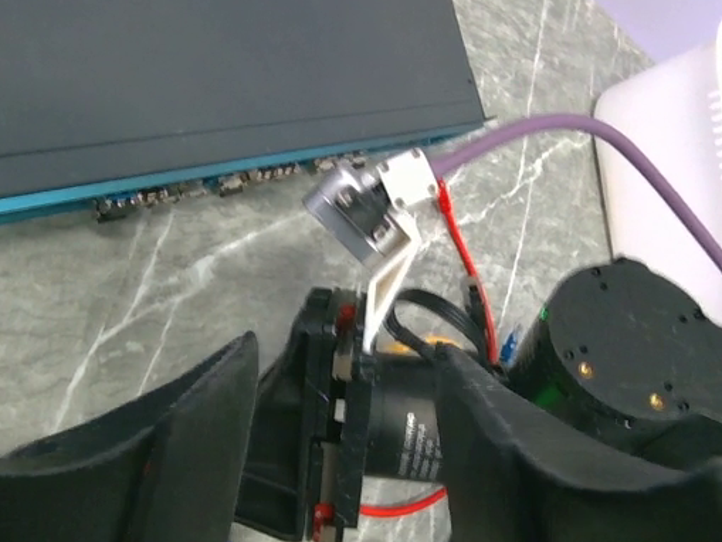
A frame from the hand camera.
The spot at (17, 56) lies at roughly 22.2 centimeters from the camera.
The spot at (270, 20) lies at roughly 30.7 centimeters from the camera.
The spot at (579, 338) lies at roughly 17.4 centimeters from the camera.
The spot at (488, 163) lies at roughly 50.4 centimeters from the camera.
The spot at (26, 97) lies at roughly 22.2 centimeters from the camera.
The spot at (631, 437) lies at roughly 17.4 centimeters from the camera.
